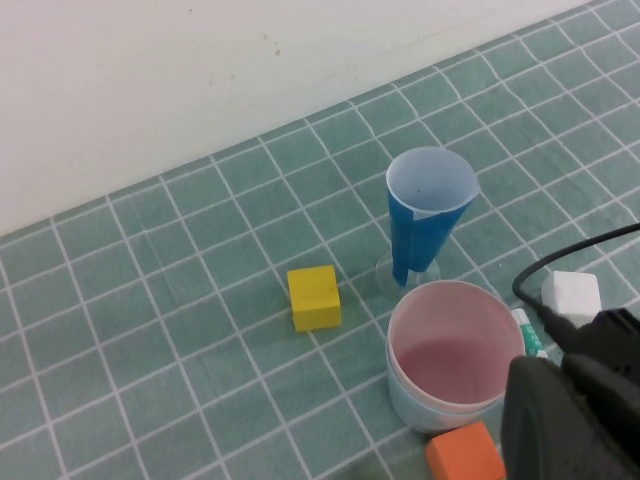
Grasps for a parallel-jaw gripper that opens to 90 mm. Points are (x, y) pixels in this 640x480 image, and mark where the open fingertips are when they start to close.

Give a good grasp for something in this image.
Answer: [[302, 261], [321, 354]]

